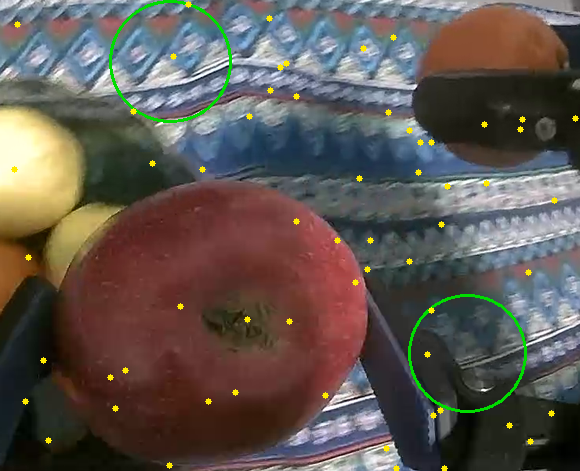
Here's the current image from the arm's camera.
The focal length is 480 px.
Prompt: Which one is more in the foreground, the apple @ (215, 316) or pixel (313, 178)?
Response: Going with the apple @ (215, 316).

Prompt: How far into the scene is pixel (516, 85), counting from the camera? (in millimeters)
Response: 97 mm.

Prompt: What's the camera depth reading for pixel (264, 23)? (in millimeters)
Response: Around 302 mm.

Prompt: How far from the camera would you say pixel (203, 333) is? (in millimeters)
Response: The depth is 85 mm.

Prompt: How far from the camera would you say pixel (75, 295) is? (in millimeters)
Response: Roughly 89 mm.

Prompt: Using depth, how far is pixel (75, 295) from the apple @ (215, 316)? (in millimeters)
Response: Close to 29 mm.

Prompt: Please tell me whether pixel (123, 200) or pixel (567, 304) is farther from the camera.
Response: The farther one is pixel (567, 304).

